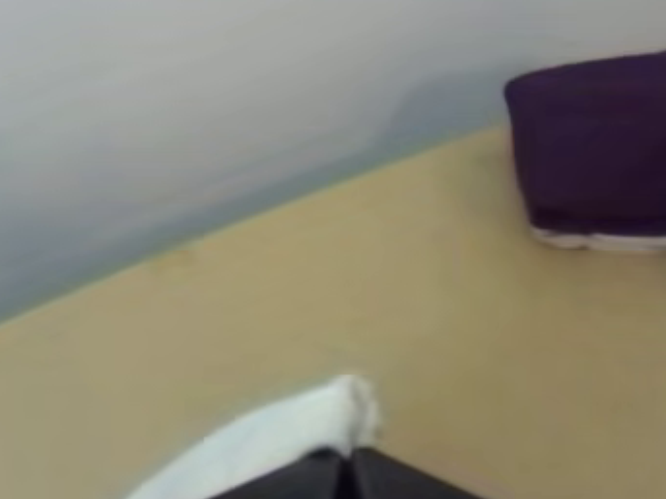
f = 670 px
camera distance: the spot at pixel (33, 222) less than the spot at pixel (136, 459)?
Nope.
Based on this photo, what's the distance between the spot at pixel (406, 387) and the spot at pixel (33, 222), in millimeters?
The distance from the spot at pixel (406, 387) to the spot at pixel (33, 222) is 385 mm.
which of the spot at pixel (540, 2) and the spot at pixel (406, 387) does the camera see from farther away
Checking the spot at pixel (540, 2) against the spot at pixel (406, 387), the farther from the camera turns out to be the spot at pixel (540, 2).
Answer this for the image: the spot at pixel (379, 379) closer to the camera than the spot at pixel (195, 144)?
Yep.
